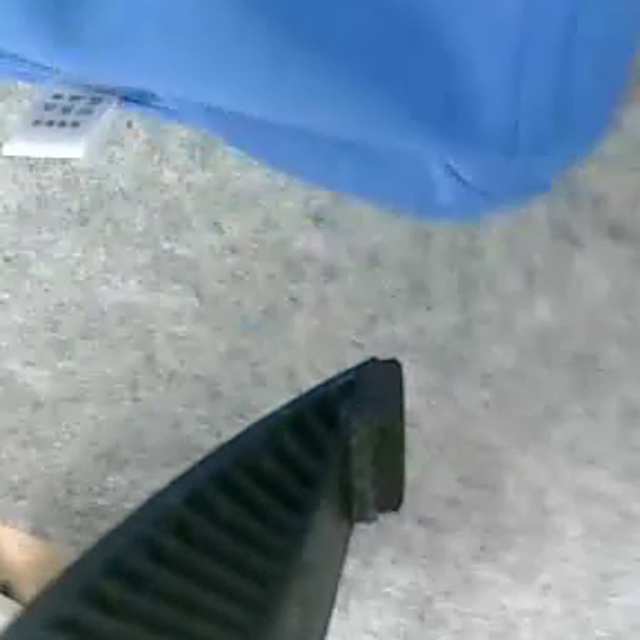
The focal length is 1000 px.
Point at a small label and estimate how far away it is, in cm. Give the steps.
Location: (63, 116)
Edge pixels: (33, 103), (90, 147)
Apparent span = √((90 - 33)² + (147 - 103)²) = 72 px
True span ≈ 1.4 cm
Depth = focal length × true span / apparent span = 1000 × 1.4 / 72 = 19.4 cm
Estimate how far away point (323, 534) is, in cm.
10.8
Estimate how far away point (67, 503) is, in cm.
24.0
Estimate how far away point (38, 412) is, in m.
0.226
